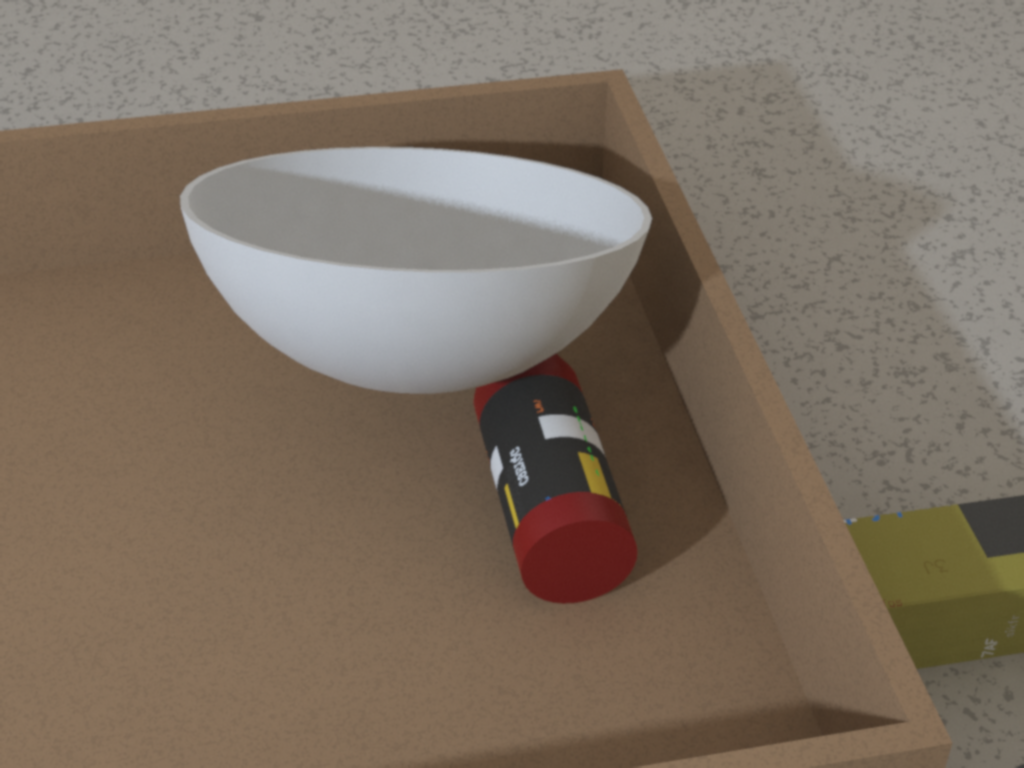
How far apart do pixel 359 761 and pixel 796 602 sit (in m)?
0.166

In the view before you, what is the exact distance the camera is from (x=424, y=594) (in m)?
0.639

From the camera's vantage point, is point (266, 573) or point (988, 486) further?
point (988, 486)

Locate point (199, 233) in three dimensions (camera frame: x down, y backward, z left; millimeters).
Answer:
(-55, -606, 114)

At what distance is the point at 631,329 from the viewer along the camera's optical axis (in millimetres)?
761

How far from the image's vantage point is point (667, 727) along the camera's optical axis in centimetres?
59.3

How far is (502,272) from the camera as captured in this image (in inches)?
22.52

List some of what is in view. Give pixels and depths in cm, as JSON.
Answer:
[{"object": "bottle", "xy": [555, 484], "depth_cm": 62.2}]

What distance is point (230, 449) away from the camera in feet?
2.294

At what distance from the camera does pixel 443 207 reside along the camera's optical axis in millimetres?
732

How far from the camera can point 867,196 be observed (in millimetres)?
848

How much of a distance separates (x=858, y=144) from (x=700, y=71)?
0.352ft

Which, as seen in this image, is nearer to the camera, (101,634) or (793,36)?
(101,634)

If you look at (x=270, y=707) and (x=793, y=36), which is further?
(x=793, y=36)

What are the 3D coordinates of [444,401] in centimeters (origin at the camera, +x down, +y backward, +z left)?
(0.8, -72.3, 2.9)

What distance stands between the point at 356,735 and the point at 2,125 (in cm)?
45.6

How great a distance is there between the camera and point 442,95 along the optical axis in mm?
776

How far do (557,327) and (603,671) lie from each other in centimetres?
12.7
